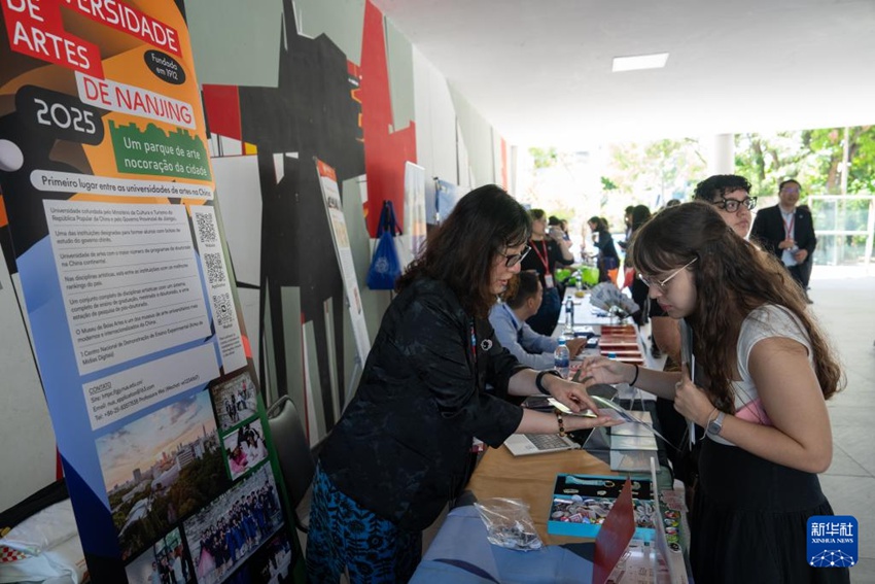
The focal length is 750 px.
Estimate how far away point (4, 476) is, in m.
1.96
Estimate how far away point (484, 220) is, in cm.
195.4
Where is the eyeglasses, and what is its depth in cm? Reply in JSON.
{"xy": [667, 279], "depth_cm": 179.7}
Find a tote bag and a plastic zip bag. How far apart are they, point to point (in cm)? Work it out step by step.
Tote bag: at (385, 252), depth: about 440.8 cm
Plastic zip bag: at (509, 523), depth: about 189.7 cm
Difference in the image plane: about 94.4 cm
Depth difference = 440.8 - 189.7 = 251.1 cm
Straight-line distance = sqrt(difference in the image plane^2 + depth difference^2) = sqrt(94.4^2 + 251.1^2) = 268.3 cm
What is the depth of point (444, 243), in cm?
199.5
